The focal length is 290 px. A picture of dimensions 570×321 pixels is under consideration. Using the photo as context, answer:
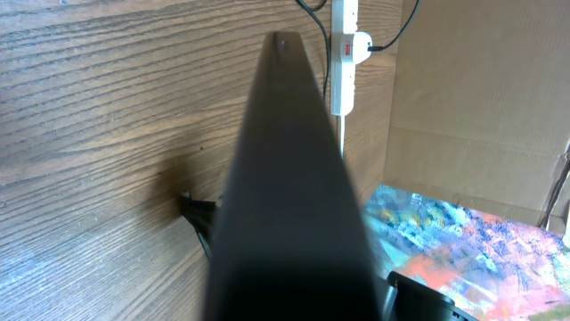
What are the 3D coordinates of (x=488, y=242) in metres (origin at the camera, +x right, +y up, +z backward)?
(0.625, -0.252, -0.884)

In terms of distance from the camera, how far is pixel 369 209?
3.493 ft

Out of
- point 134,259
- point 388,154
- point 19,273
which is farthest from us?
point 388,154

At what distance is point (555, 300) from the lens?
2.786 ft

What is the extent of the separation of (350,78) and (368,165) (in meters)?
0.35

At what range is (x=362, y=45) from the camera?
0.49 metres

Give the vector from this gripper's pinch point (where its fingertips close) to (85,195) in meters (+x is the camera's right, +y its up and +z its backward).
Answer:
(-0.168, 0.005, -0.147)

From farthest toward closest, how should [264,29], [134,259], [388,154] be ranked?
[388,154], [264,29], [134,259]

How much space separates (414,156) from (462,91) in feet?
0.76

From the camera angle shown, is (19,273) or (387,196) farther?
(387,196)

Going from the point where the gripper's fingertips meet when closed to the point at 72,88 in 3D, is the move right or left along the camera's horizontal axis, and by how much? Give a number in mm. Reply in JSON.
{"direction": "left", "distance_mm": 161}

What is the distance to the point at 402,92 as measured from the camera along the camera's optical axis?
0.87 m

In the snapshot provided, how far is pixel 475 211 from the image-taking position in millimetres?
870

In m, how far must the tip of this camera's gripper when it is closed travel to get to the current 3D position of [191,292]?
0.33

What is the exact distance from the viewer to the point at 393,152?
3.104 ft

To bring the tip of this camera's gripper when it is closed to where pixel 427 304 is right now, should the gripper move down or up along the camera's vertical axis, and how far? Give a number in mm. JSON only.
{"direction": "down", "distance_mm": 80}

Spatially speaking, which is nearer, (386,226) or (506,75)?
(506,75)

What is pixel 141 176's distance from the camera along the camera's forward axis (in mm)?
279

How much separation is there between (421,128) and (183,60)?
773 mm

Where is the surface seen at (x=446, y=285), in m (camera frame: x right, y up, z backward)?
(0.571, -0.442, -1.018)

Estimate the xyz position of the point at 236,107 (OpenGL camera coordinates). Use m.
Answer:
(-0.062, 0.067, -0.362)

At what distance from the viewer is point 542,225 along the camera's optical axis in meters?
0.78

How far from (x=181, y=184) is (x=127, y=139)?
0.259 feet

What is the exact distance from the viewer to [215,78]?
325 millimetres

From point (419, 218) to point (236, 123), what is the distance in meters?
0.82

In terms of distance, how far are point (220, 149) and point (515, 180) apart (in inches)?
32.28

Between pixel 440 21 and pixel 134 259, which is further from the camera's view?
pixel 440 21
